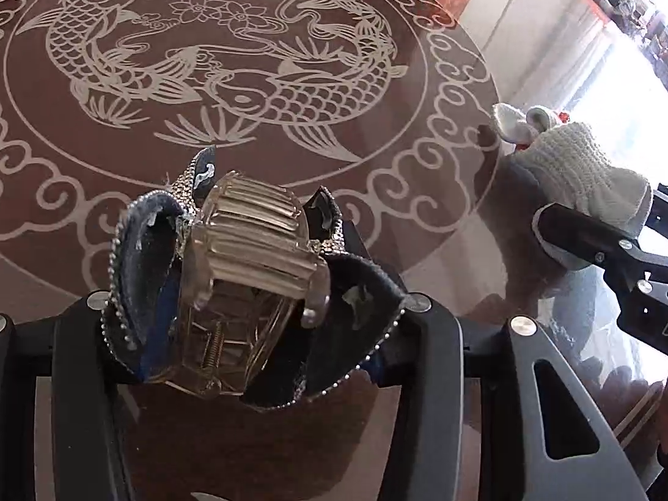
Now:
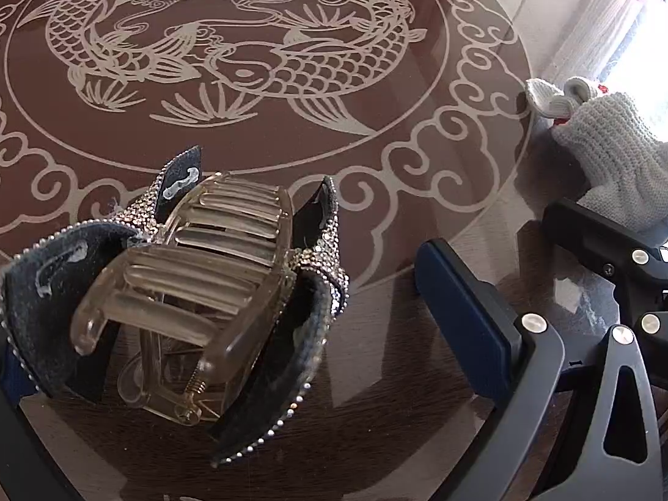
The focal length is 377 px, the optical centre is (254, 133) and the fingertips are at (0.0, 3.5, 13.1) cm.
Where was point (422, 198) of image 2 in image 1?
[402, 219]
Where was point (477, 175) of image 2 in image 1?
[450, 200]
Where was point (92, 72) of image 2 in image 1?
[95, 87]
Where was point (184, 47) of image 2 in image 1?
[185, 70]
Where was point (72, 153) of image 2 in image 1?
[77, 165]
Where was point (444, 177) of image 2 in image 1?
[421, 201]
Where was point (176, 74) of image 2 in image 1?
[178, 95]
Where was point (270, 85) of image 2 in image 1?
[266, 112]
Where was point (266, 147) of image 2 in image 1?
[264, 168]
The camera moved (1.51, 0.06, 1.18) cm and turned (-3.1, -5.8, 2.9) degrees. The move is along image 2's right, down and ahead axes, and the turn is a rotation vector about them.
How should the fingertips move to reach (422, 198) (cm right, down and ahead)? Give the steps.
Match in image 1: (402, 219)
Lens distortion: noticeable, but triangulation still works here
With the camera's turn undone = (402, 219) rotated by (3.1, 5.8, -2.9) degrees = (450, 192)
Disparity in x = 450 - 422 = 28 px
Pixels from centre = 450 - 254 = 196 px
Depth = (focal length · move right - pixels from centre · move ahead) / disparity = (377 · 1.51 - 196 · 1.18) / 28 = (569.27 - 231.28) / 28 = 337.99 / 28 = 12.1 cm
Right of the camera ≈ 5.9 cm
Down from the camera ≈ 2.3 cm
From the fingertips = (right, down, depth) - fingertips = (5.9, 2.3, 12.1) - (0.0, 3.5, 13.1) = (5.9, -1.2, -1.0) cm
Between the fingers? no
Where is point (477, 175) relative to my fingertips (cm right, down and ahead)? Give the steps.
Match in image 1: (450, 200)
Lens distortion: too large to triangulate
Estimated depth ≈ 12.9 cm
Right of the camera ≈ 8.8 cm
Down from the camera ≈ 1.6 cm
From the fingertips = (right, down, depth) - fingertips = (8.8, 1.6, 12.9) - (0.0, 3.5, 13.1) = (8.8, -1.9, -0.2) cm
Between the fingers? no
